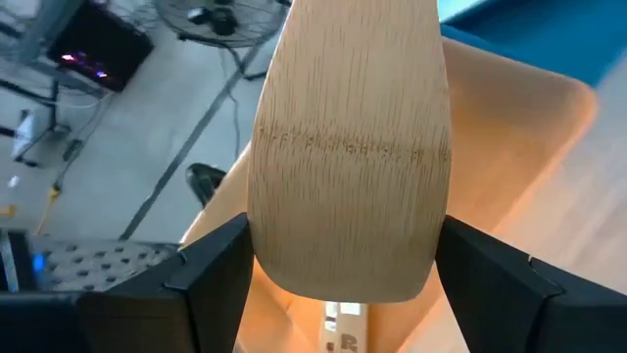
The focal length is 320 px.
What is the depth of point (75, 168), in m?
2.421
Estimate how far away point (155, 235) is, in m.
1.731
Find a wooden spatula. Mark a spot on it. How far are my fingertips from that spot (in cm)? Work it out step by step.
Where the fingertips would meet: at (345, 235), depth ≈ 11.0 cm
Wooden spatula: at (349, 168), depth ≈ 9.2 cm
Ahead = object depth - fingertip depth = 9.2 - 11.0 = -1.8 cm
Right of the fingertips ≈ 0.0 cm
Down from the fingertips ≈ -2.2 cm
Straight-line distance = sqrt(ahead^2 + right^2 + down^2) = sqrt((-1.8)^2 + 0.0^2 + (-2.2)^2) = 2.8 cm
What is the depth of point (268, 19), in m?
1.468
